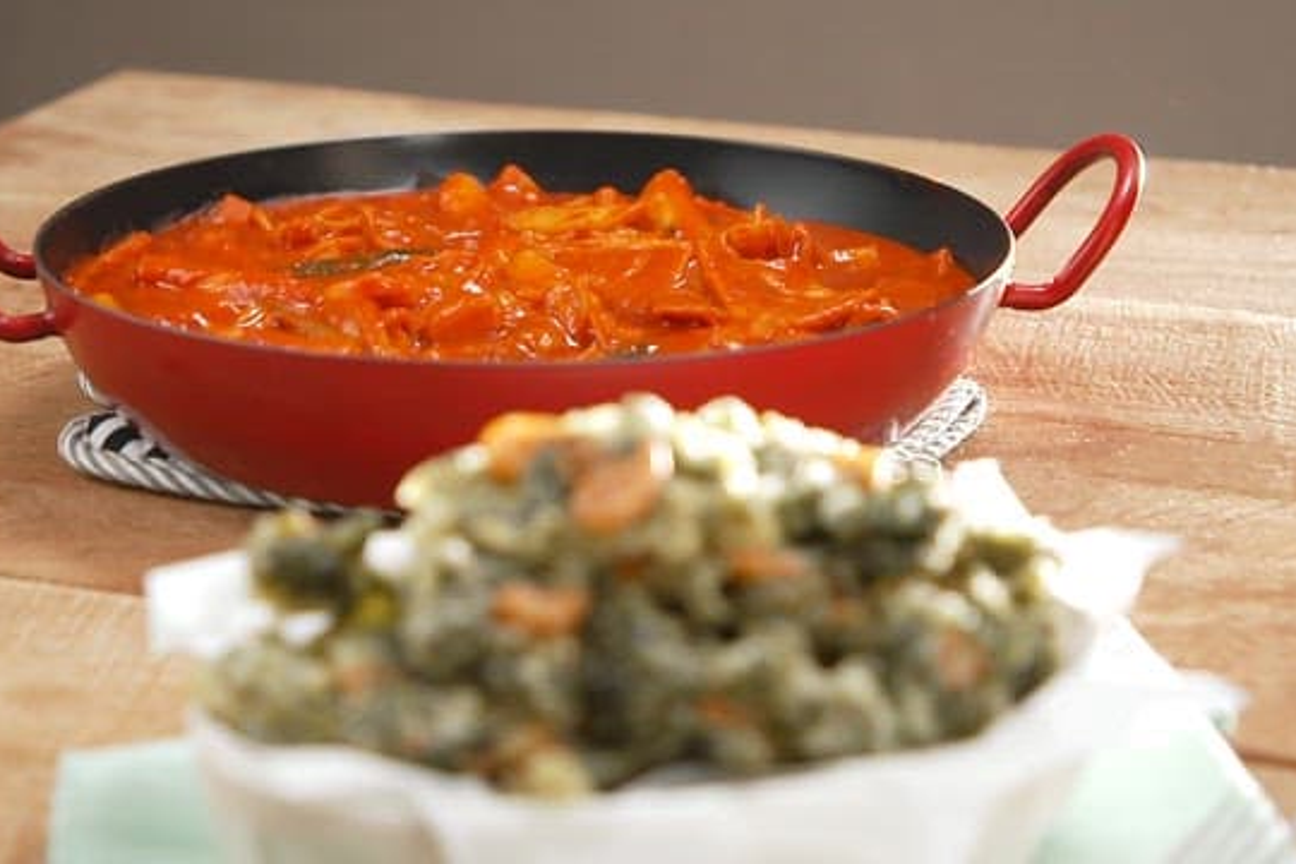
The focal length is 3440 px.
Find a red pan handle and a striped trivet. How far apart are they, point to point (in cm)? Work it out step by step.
Red pan handle: pixel (1100, 229), depth ~ 99.9 cm
Striped trivet: pixel (181, 476), depth ~ 94.5 cm
Difference in the image plane ~ 27.0 cm
Depth difference = 99.9 - 94.5 = 5.4 cm
Straight-line distance = sqrt(difference in the image plane**2 + depth difference**2) = sqrt(27.0**2 + 5.4**2) = 27.5 cm
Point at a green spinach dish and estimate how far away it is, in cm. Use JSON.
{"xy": [644, 606], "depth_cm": 69.0}
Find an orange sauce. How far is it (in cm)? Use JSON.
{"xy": [512, 274], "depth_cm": 97.9}
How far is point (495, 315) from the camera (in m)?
0.949
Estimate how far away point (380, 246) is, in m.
1.042
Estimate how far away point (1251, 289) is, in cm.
113.5
